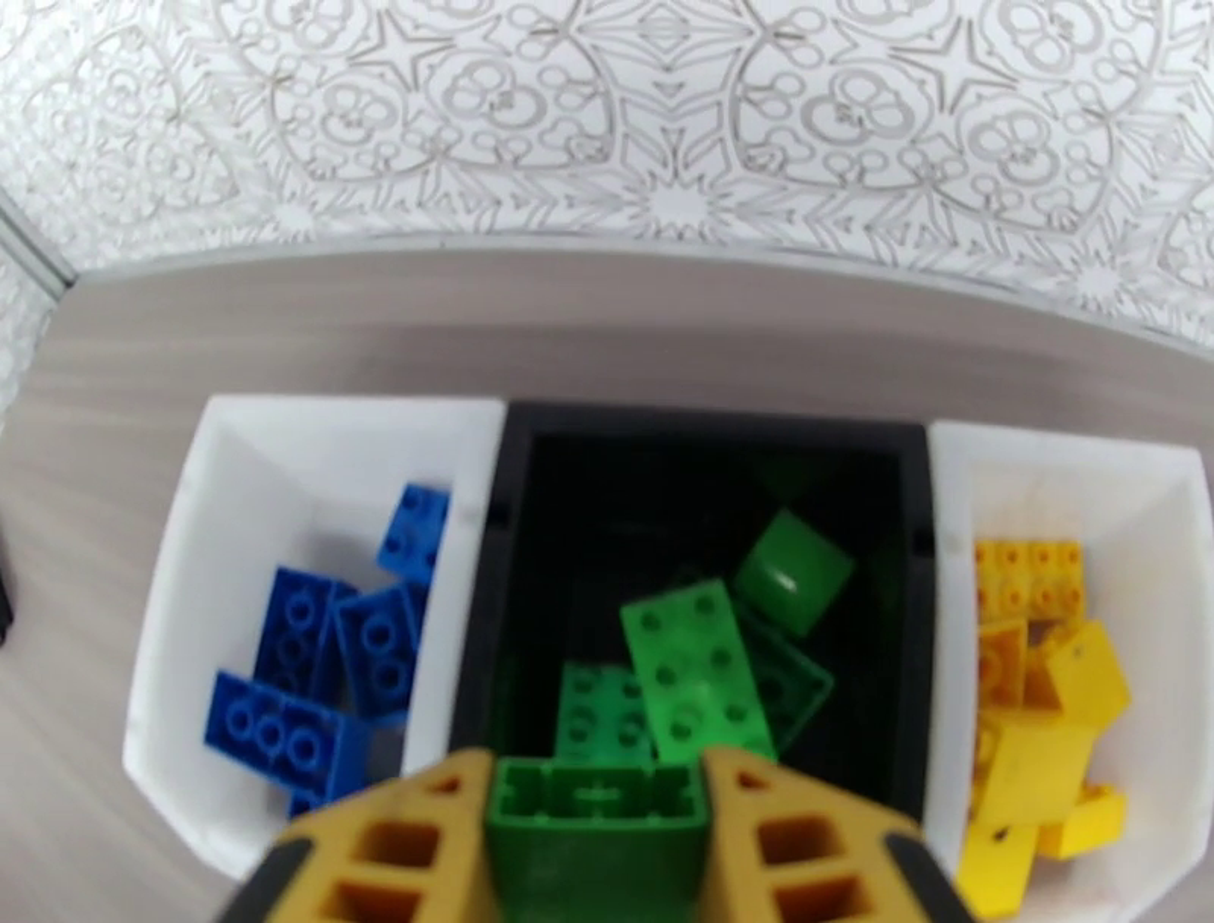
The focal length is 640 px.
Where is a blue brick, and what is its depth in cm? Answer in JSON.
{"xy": [296, 652], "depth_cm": 21.9}
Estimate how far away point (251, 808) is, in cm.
19.9
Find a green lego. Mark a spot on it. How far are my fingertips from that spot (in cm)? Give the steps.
Where the fingertips would meet: pixel (615, 780), depth ≈ 9.0 cm
Green lego: pixel (685, 642), depth ≈ 17.5 cm
Ahead = object depth - fingertip depth = 17.5 - 9.0 = 8.5 cm
Right of the fingertips ≈ 2.2 cm
Down from the fingertips ≈ 0.1 cm
Total distance = sqrt(ahead^2 + right^2 + down^2) = sqrt(8.5^2 + 2.2^2 + 0.1^2) = 8.8 cm
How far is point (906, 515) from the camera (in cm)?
14.9
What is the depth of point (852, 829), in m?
0.06
